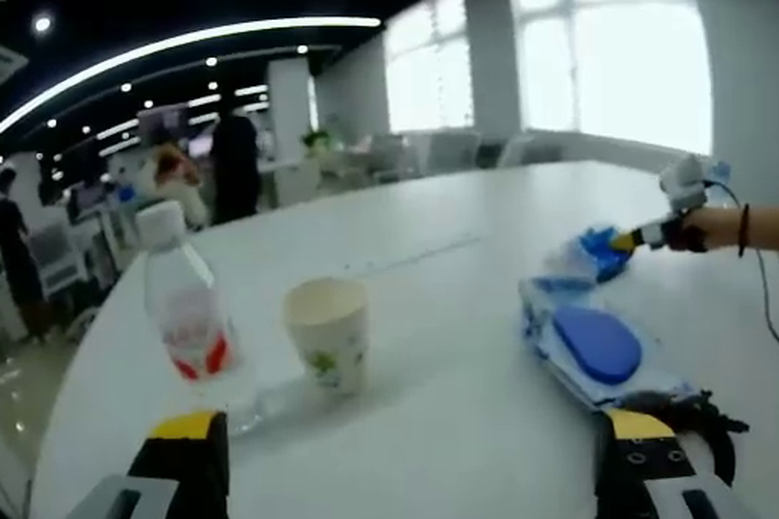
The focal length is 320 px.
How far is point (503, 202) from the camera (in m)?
0.767
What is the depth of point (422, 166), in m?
2.452
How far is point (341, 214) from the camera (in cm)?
77.1
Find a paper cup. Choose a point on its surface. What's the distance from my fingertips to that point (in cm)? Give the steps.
Where the fingertips would meet: at (402, 403), depth: about 12.4 cm
Paper cup: at (326, 333), depth: about 20.7 cm
Ahead = object depth - fingertip depth = 20.7 - 12.4 = 8.3 cm
Right of the fingertips: about -5.2 cm
Down from the fingertips: about -1.5 cm
Distance = sqrt(ahead^2 + right^2 + down^2) = sqrt(8.3^2 + (-5.2)^2 + (-1.5)^2) = 9.9 cm
